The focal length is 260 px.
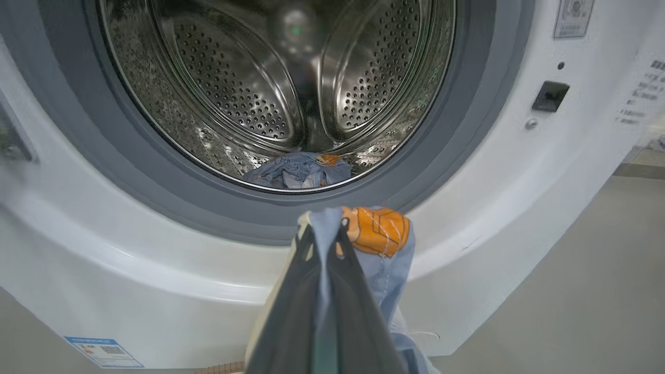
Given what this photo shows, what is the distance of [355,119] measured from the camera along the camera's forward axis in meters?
0.515

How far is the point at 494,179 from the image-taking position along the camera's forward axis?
22.7 centimetres

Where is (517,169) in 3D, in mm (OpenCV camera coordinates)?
(165, -11, 221)

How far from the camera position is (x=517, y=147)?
20.9 centimetres

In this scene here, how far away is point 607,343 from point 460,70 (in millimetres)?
686

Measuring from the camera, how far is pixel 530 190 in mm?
223

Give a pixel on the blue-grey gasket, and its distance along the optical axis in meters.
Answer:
(456, 130), 0.196 meters

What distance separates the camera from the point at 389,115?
0.513m

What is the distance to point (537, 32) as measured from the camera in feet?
0.523

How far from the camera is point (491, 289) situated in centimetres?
30.9

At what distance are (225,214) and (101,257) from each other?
4.65 inches

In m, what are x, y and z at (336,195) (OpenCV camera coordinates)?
(0.006, 0.016, 0.282)

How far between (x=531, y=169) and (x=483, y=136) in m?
0.062

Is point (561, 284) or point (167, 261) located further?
point (561, 284)

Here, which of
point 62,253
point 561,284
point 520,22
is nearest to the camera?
point 520,22

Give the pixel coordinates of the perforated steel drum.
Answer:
[249,93]

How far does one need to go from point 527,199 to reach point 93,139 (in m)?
0.357

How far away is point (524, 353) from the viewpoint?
0.453m

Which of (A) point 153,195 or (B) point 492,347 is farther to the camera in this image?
(B) point 492,347
